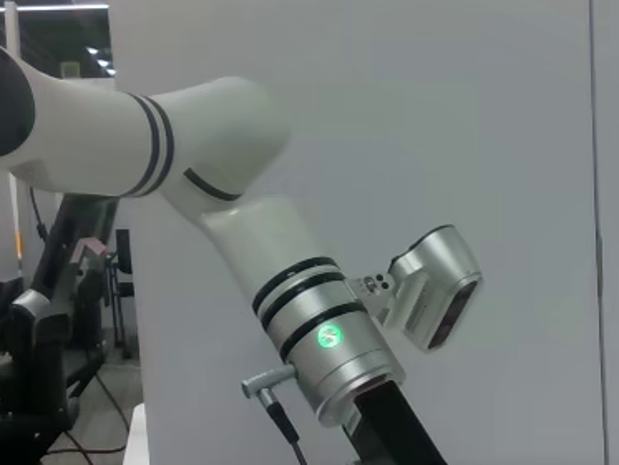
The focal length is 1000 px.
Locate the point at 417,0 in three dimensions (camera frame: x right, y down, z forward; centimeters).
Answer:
(9.0, -19.2, 84.0)

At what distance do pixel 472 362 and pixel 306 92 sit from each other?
0.910ft

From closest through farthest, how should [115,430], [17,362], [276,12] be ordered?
[276,12], [17,362], [115,430]

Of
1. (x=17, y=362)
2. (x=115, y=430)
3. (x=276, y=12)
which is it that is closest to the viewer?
(x=276, y=12)

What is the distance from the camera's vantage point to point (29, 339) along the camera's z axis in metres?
1.578

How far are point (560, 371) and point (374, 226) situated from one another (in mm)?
216

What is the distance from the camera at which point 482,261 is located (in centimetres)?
87.1

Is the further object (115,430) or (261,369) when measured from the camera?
(115,430)

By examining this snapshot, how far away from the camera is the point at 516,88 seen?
85.4 centimetres

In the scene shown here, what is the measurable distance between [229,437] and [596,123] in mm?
417

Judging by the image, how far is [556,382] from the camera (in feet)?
2.919

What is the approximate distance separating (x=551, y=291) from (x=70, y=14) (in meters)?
5.378

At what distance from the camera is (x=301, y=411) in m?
0.868

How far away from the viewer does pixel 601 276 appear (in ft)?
2.889

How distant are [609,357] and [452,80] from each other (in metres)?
0.288

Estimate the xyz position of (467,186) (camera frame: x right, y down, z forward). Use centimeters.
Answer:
(13.6, -4.0, 86.1)

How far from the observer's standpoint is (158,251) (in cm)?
84.5

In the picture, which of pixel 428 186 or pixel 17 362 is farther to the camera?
pixel 17 362

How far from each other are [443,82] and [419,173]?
3.12 inches

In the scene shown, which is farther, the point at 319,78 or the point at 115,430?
the point at 115,430

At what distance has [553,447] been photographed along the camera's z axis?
89.7 cm

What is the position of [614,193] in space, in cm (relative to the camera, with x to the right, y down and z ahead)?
(26.8, -3.5, 87.1)

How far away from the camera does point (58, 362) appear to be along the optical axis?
5.403 ft
